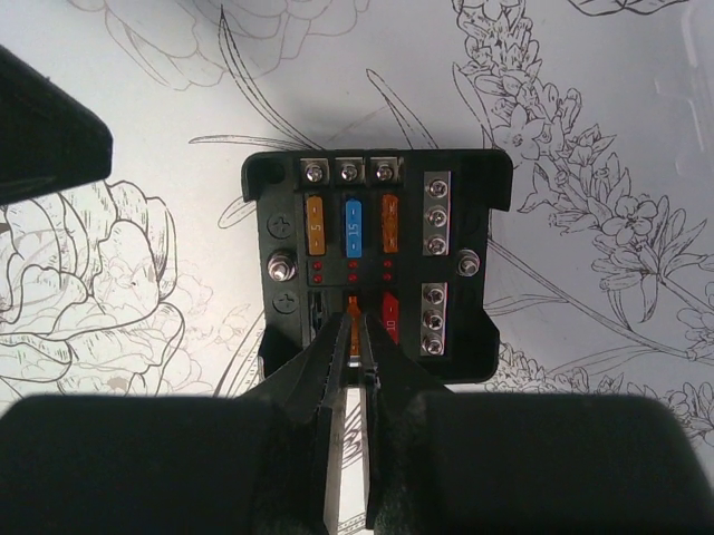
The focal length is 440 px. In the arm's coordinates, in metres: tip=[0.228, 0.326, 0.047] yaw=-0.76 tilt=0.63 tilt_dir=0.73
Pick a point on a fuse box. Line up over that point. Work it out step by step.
Fuse box: pixel (379, 266)
Spot straight below the gripper: (343, 317)
Offset right in the image ~ 0.014 m
Offset up in the image ~ 0.016 m
Image right, in the arm's axes = (cos(yaw), sin(yaw)) = (cos(-0.76), sin(-0.76)) = (0.725, -0.689)
Image up, in the arm's axes = (-sin(yaw), cos(yaw)) = (0.689, 0.725)
Move = offset right * image right + offset up * image up = 0.014 * (0.725, -0.689) + 0.016 * (0.689, 0.725) = (0.021, 0.002) m
New position = tip + move = (0.228, 0.326) + (0.021, 0.002) = (0.249, 0.328) m
Length of the move = sqrt(0.021**2 + 0.002**2) = 0.021 m
Lined up before moving (within 0.02 m)? 0.021 >= 0.02, so no
